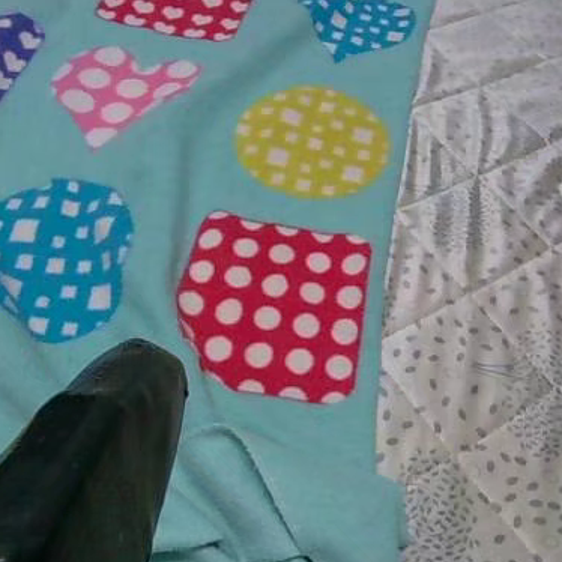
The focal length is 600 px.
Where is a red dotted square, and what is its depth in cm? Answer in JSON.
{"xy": [271, 295], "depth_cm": 45.0}
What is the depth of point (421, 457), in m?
0.413
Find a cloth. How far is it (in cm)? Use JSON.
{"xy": [60, 197], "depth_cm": 45.6}
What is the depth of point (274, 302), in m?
0.447
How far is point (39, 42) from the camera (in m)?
0.540
